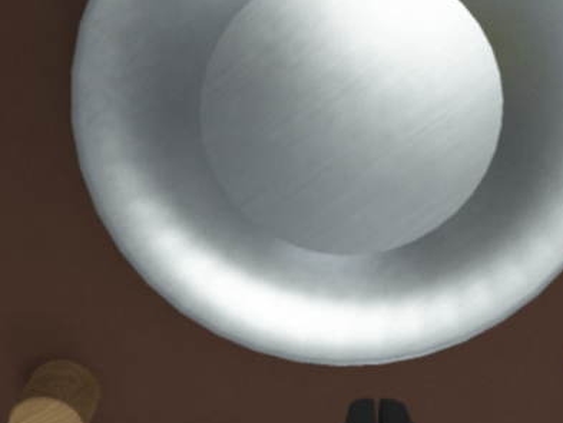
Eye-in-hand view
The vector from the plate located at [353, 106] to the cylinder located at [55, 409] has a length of 0.15 m.
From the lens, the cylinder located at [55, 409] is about 0.27 m away.
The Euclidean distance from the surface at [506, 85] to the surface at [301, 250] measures 0.09 m.
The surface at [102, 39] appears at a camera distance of 0.22 m.
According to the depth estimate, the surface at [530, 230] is 0.25 m from the camera.
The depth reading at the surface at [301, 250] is 0.26 m.
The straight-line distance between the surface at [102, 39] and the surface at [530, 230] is 0.15 m.
